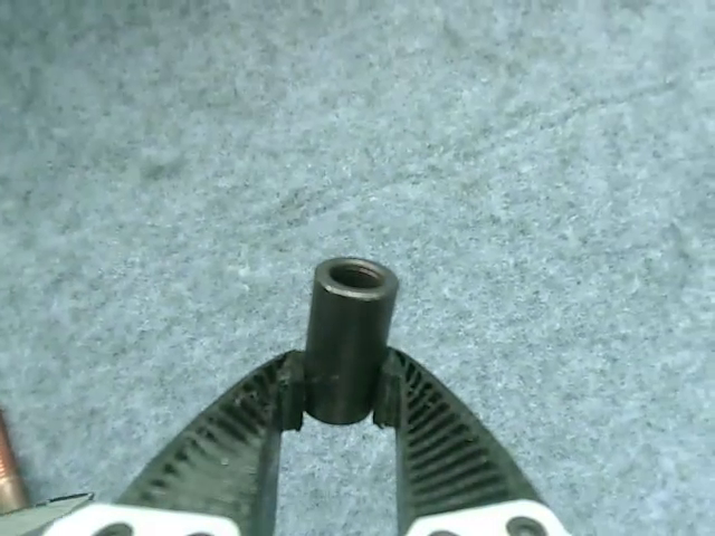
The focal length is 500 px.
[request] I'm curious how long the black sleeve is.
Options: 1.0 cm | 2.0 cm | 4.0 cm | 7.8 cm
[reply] 4.0 cm
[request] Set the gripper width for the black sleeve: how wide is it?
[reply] 1.8 cm
